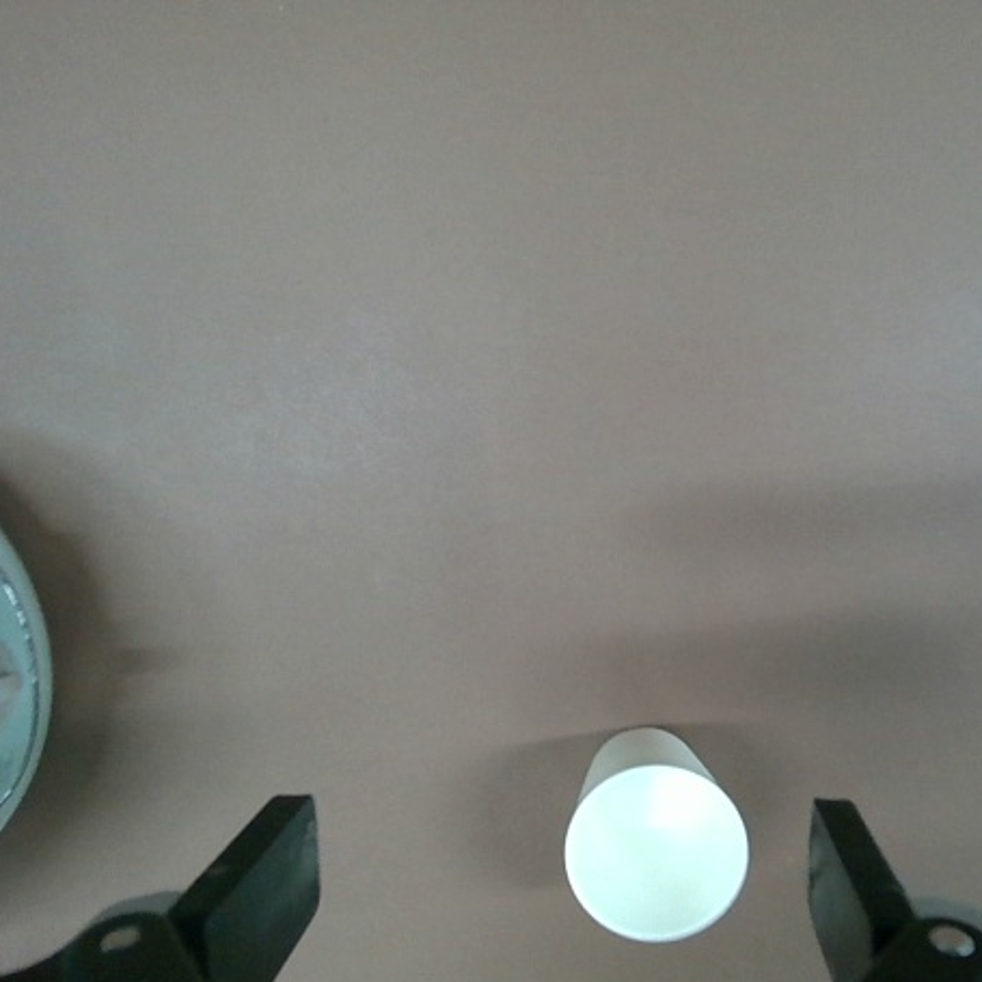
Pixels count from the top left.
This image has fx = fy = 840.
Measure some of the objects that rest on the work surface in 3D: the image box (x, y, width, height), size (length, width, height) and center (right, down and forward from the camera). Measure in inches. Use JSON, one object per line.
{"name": "white cup", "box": [565, 727, 184, 216], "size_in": [2.9, 2.8, 3.6], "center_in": [2.8, 5.8, 14.7]}

